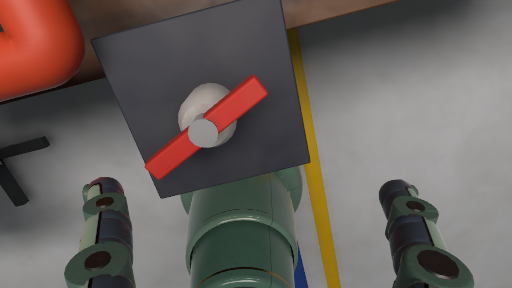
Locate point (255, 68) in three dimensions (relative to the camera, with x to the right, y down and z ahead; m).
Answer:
(0.000, -0.058, 0.211)

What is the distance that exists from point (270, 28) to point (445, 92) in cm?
117.6

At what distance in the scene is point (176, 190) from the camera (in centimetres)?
24.6

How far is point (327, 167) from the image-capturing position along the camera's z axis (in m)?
1.20

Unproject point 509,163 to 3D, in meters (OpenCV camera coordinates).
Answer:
(1.146, 0.088, 1.245)

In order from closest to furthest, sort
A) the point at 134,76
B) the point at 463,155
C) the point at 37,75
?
the point at 37,75 < the point at 134,76 < the point at 463,155

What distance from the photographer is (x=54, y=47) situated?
0.17 metres

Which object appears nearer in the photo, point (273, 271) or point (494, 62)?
point (273, 271)

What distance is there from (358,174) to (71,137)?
3.928 feet

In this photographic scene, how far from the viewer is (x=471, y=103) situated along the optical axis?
3.691 feet

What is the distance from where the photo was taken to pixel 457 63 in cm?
106.0

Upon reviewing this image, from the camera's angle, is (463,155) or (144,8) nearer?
(144,8)

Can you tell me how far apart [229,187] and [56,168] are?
821 millimetres

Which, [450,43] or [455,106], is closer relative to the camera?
[450,43]

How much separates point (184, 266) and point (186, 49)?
137.2 centimetres

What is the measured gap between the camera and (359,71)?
1.05 metres

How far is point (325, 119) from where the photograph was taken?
1.11 m

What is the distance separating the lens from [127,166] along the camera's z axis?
114.0 centimetres

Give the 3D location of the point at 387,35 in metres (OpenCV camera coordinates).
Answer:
(0.481, -0.397, 1.006)

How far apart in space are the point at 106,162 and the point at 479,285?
6.665 ft

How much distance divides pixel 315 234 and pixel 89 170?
3.437 feet

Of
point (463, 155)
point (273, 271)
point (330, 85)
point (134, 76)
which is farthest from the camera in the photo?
point (463, 155)

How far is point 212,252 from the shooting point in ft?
2.03
